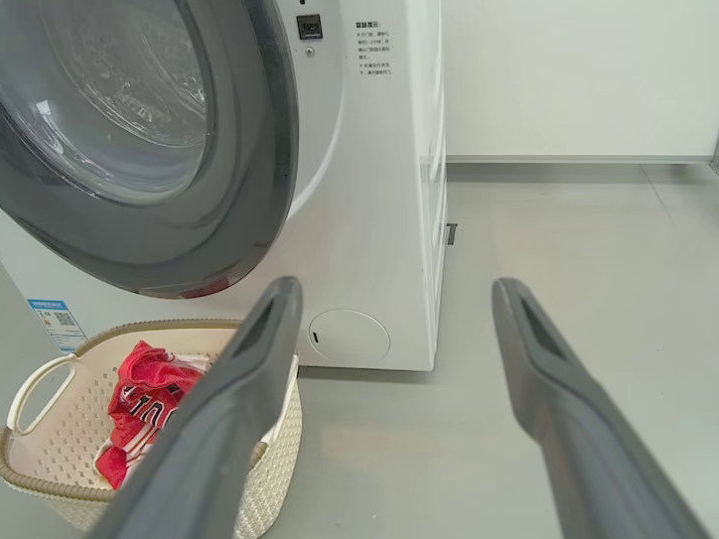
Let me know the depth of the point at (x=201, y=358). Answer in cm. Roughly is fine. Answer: 61 centimetres
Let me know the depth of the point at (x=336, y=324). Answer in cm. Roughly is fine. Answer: 63 centimetres
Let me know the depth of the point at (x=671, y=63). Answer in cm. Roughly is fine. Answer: 88 centimetres
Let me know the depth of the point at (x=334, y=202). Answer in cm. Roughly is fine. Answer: 51 centimetres
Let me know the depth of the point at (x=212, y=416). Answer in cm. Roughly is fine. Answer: 7 centimetres
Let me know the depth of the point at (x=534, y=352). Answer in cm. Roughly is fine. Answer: 8 centimetres
